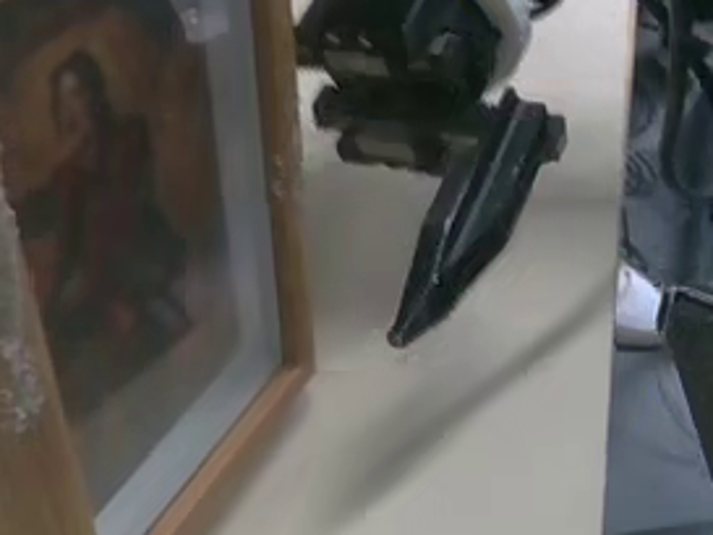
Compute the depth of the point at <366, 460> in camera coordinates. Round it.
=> 12 inches
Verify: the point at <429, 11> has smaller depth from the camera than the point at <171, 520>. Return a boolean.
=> false
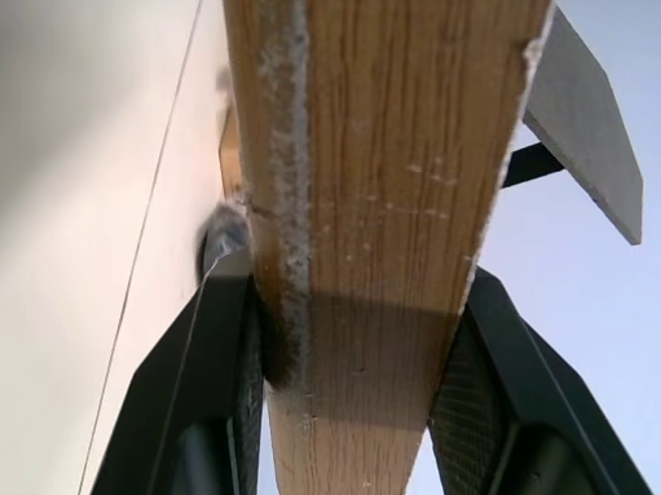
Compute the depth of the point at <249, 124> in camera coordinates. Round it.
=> 2 inches
